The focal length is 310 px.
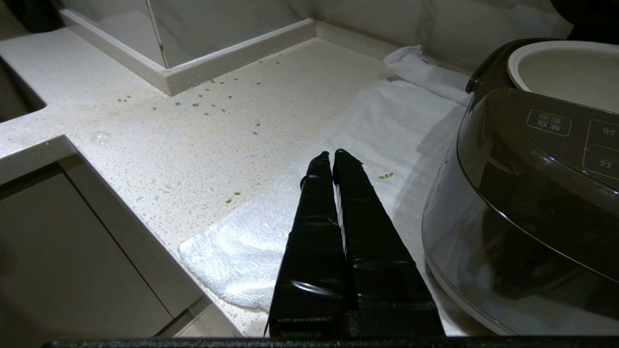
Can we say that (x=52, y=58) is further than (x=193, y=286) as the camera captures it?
Yes

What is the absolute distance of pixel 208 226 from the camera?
379mm

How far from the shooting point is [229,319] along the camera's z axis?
0.300 m

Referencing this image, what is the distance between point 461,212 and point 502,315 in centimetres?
8.7

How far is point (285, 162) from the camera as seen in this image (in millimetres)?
462

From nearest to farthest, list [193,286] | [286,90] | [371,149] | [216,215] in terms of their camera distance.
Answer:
[193,286]
[216,215]
[371,149]
[286,90]

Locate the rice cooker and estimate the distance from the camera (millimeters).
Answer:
(531, 202), 187 millimeters

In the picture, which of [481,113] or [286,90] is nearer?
[481,113]

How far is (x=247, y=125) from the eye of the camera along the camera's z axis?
0.524 metres

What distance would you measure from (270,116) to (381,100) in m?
0.202

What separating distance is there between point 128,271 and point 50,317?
0.521 feet

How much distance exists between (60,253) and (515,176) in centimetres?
74.6

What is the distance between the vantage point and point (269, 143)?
49.1 centimetres

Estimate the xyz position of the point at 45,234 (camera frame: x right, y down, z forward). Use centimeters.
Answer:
(-47.4, 10.2, 56.1)

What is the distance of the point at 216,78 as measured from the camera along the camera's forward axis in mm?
634

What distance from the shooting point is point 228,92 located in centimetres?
59.9

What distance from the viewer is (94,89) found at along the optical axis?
1.931 ft

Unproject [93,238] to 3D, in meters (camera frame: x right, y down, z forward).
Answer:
(-0.443, 0.125, 0.640)
